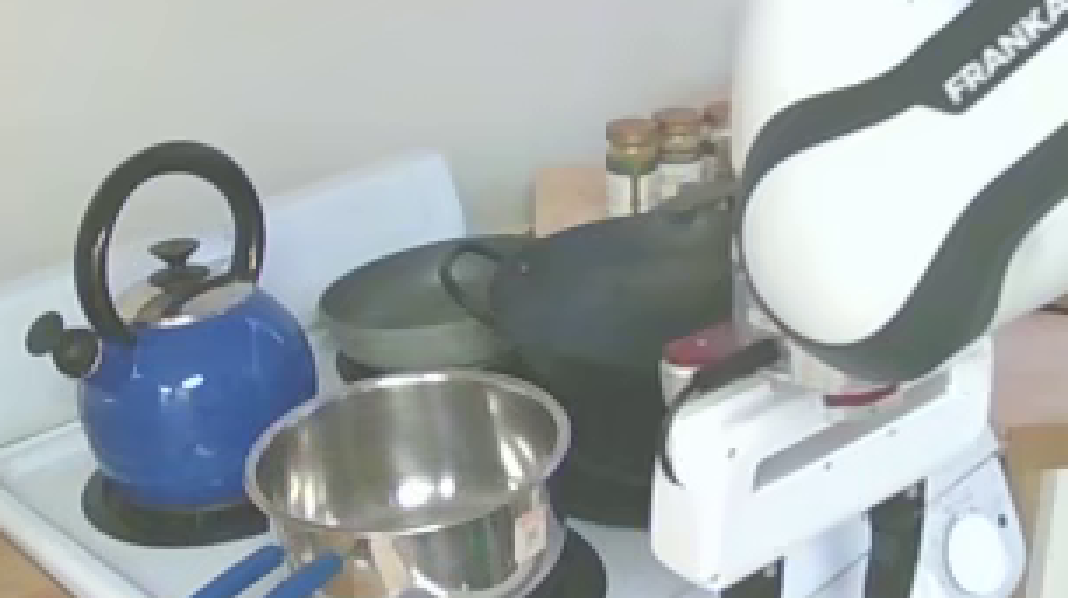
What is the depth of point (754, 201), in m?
0.464
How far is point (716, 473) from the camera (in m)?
0.562
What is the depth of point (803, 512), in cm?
60.2
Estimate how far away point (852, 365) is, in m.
0.462
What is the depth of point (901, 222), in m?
0.423
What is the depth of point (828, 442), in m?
0.606
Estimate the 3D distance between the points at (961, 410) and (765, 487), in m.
0.137
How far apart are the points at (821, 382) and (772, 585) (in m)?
0.100
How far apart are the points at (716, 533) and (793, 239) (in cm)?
17.0
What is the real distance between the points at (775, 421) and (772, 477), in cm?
2.6
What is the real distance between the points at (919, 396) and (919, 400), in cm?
0.2
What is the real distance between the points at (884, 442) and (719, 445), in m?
0.111
